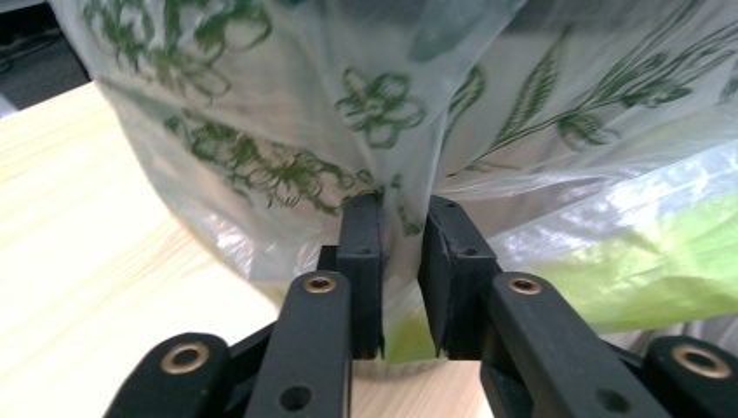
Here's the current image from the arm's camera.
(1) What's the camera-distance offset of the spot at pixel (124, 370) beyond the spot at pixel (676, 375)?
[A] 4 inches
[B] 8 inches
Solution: [B]
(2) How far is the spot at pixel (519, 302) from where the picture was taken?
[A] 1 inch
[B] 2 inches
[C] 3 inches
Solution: [C]
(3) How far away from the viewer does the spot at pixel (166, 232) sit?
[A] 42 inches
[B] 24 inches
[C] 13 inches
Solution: [C]
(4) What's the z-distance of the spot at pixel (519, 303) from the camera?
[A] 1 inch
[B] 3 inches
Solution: [B]
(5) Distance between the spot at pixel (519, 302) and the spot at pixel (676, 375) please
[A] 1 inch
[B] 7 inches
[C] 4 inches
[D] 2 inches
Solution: [A]
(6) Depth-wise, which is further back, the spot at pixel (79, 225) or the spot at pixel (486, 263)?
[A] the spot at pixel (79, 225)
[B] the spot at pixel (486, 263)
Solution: [A]
